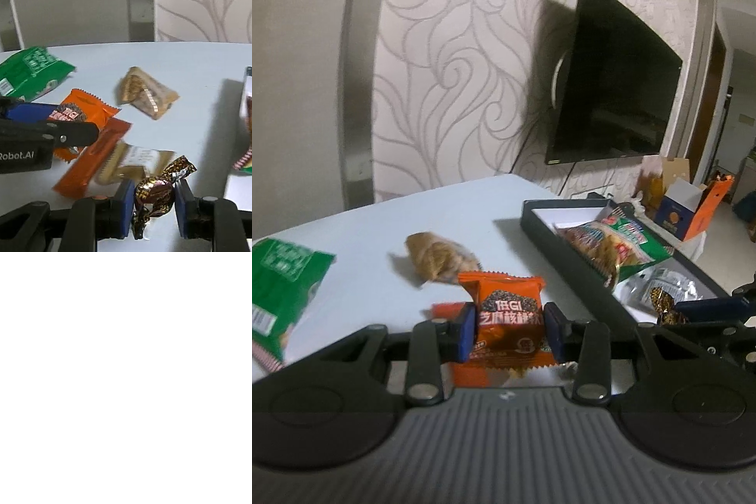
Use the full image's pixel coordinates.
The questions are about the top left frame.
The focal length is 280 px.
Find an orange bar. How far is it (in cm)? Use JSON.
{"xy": [96, 159], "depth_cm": 28.8}
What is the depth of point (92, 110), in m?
0.212
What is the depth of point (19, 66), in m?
0.364
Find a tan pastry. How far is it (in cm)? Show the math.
Position in the image: (146, 93)
Endpoints: (121, 80), (167, 111)
Span in pixels = √((167 - 121)² + (111 - 80)²) = 55 px
Real span ≈ 7.4 cm
Distance from the camera = focal length · real span / span in pixels = 280 · 7.4 / 55 = 37.7 cm
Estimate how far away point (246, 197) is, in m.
0.261
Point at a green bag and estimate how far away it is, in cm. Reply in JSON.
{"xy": [27, 71], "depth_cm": 36.0}
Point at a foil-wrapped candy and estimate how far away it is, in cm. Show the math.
Position in the image: (155, 194)
Endpoints: (142, 180), (170, 208)
Span in pixels = √((170 - 142)² + (208 - 180)²) = 40 px
Real span ≈ 2.0 cm
Distance from the camera = focal length · real span / span in pixels = 280 · 2.0 / 40 = 14.0 cm
